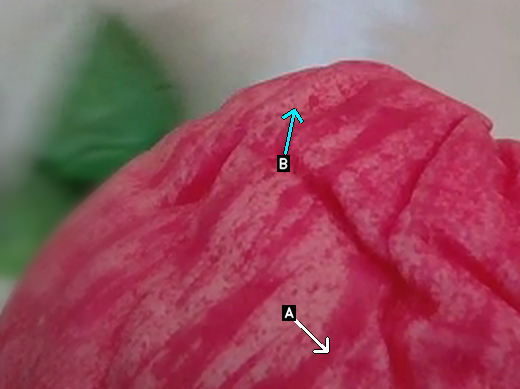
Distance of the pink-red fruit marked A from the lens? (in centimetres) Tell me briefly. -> Maybe 6.7 cm.
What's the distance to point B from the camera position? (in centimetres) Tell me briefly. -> 8.8 cm from the camera.
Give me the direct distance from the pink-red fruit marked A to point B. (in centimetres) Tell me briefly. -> approx 3.1 cm
